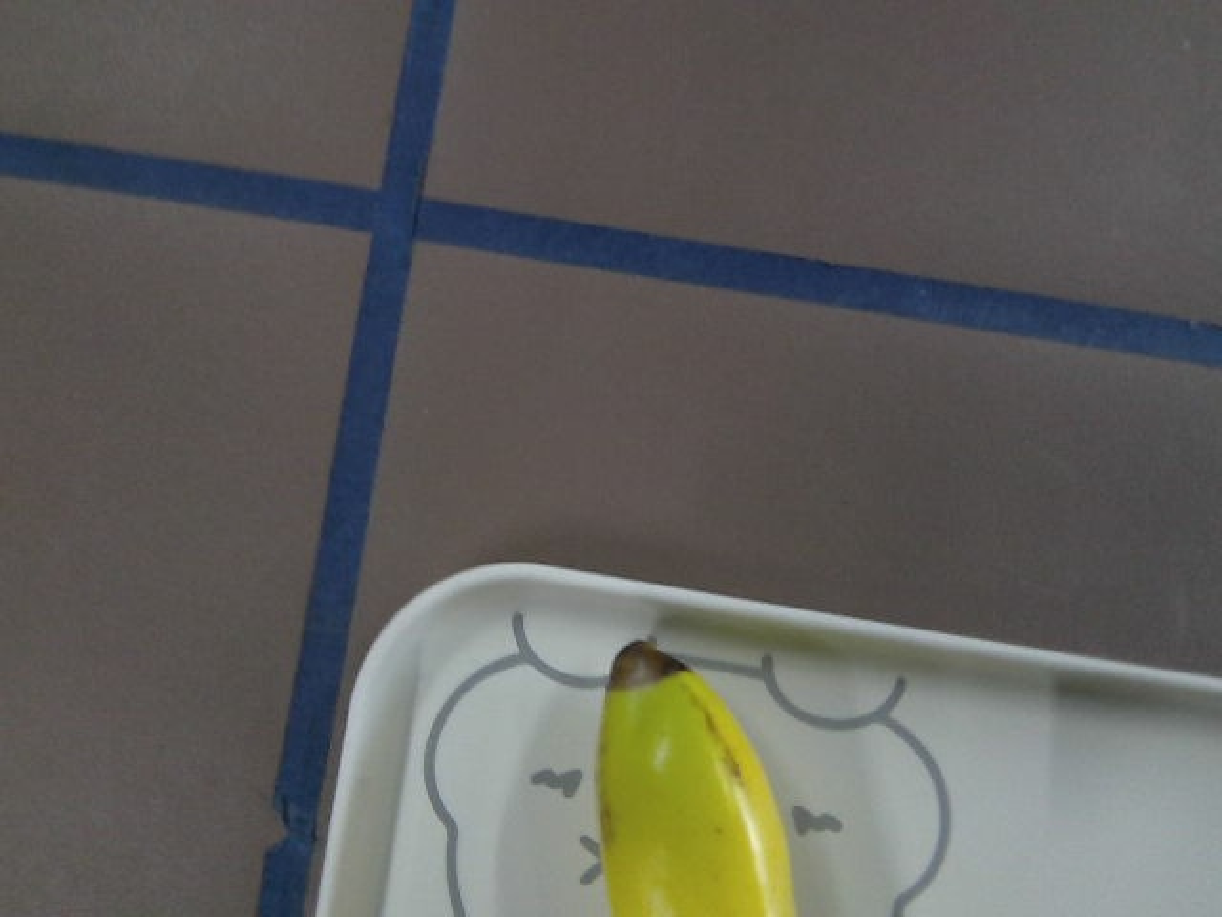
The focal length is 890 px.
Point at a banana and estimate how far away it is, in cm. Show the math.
Pixel: (690, 820)
Edge pixels: (599, 788), (764, 775)
Apparent size = sqrt((764 - 599)**2 + (788 - 775)**2) = 166 px
Real size ~ 3.1 cm
Depth = focal length * real size / apparent size = 890 * 3.1 / 166 = 16.6 cm
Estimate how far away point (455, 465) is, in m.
0.197
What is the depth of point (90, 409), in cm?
19.8
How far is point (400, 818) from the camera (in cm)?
18.9
